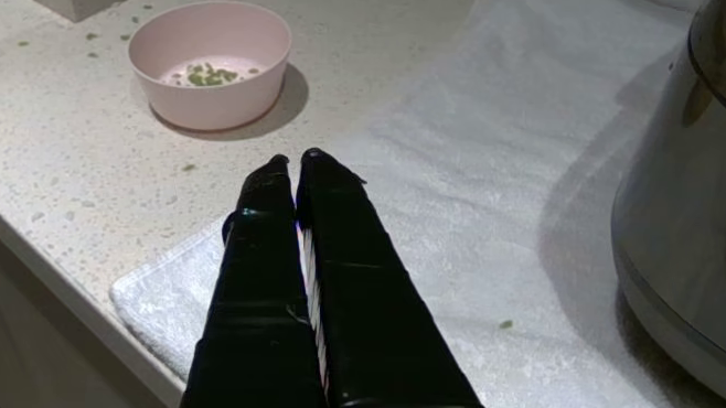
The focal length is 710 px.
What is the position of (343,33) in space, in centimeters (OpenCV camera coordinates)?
(-2.1, -14.6, 61.5)

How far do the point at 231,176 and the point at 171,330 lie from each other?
13.7cm

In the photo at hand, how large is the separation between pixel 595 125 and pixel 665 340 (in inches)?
8.97

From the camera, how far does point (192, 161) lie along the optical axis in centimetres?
48.1

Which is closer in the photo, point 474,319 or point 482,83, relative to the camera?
point 474,319

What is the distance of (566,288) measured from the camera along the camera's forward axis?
1.342ft

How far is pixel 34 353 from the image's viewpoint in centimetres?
71.3

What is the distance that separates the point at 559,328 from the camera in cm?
38.7

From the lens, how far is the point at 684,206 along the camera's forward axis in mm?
294

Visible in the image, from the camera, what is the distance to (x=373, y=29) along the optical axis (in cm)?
62.2

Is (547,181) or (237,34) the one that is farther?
(237,34)

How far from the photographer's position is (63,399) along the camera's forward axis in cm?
72.5

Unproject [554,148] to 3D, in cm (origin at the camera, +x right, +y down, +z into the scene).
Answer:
(12.4, -3.7, 50.4)

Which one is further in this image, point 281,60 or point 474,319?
point 281,60

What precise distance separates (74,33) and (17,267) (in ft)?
0.71

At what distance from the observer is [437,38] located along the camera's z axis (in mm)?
616

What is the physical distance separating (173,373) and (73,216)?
0.14 meters

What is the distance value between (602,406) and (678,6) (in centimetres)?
39.8

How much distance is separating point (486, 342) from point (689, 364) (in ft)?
0.30

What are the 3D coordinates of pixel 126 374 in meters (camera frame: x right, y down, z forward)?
(-0.170, 0.122, 0.483)

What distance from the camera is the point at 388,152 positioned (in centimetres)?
49.0

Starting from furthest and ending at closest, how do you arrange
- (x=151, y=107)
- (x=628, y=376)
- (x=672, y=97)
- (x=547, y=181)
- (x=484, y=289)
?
(x=151, y=107)
(x=547, y=181)
(x=484, y=289)
(x=628, y=376)
(x=672, y=97)

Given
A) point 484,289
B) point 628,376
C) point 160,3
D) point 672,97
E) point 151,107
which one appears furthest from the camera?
point 160,3
